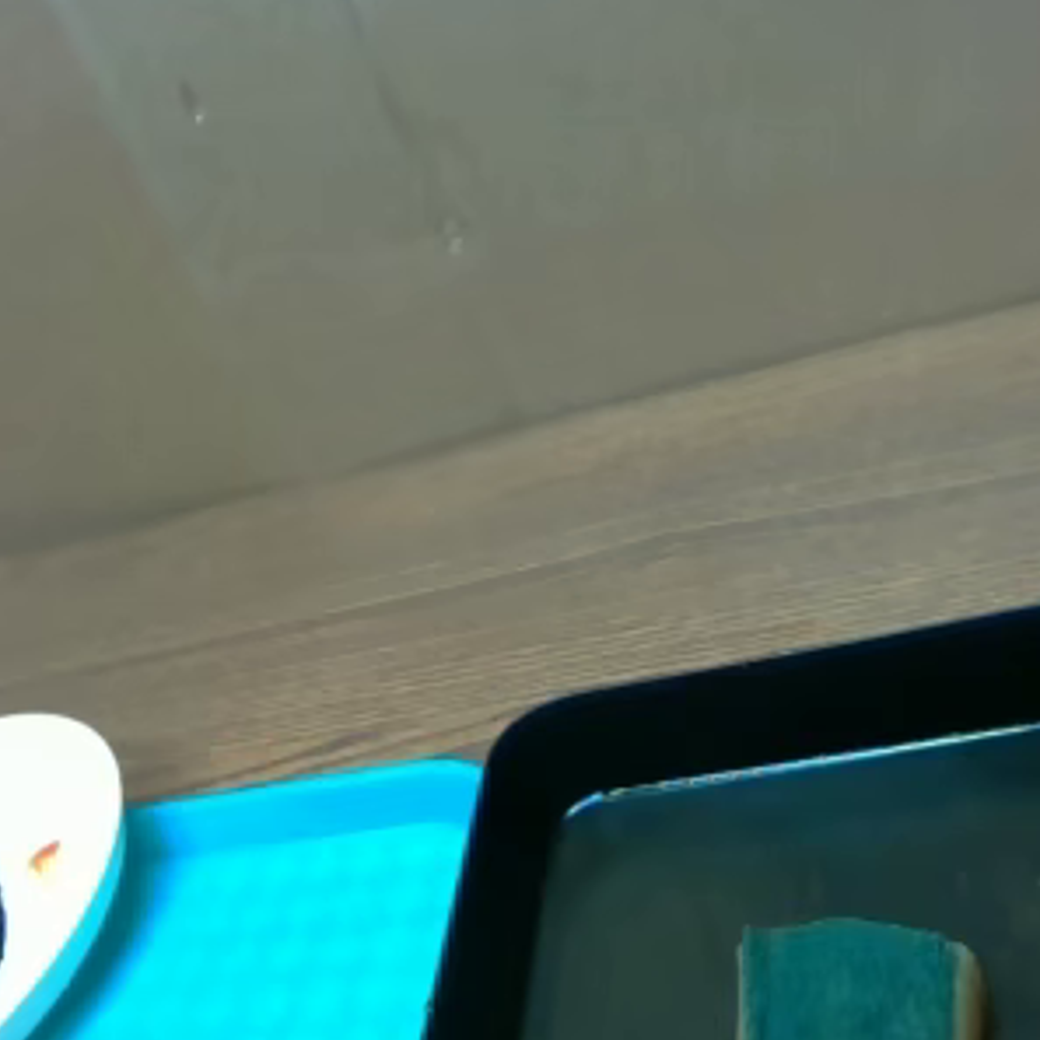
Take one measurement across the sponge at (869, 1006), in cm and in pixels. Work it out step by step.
True size ~ 5.1 cm
Opposite edges: (740, 1006), (982, 1006)
Size in the image = 982 - 740 = 242 px
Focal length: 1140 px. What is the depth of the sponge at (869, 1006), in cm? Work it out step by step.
Depth = focal length * true size / size in the image = 1140 * 5.1 / 242 = 24.0 cm
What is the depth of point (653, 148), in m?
0.565
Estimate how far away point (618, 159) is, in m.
0.569
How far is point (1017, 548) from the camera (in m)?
0.408
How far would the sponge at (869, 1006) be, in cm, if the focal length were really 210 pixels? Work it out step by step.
Depth = focal length * true size / size in the image = 210 * 5.1 / 242 = 4.4 cm
